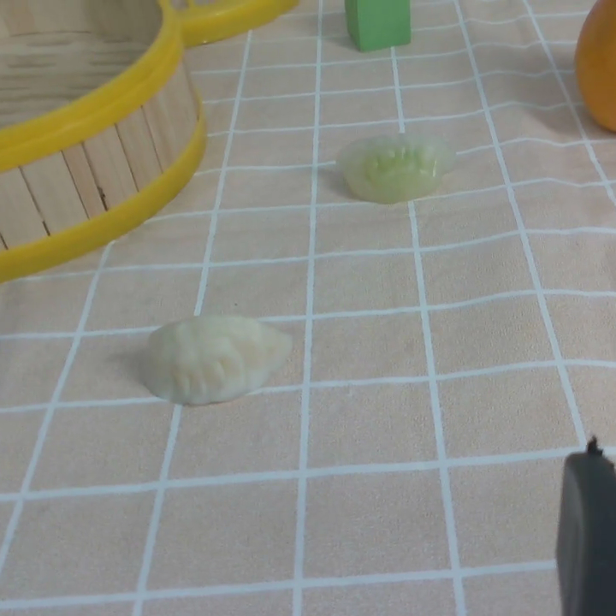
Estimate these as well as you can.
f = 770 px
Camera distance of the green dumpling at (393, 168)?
0.373m
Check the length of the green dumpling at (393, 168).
0.058m
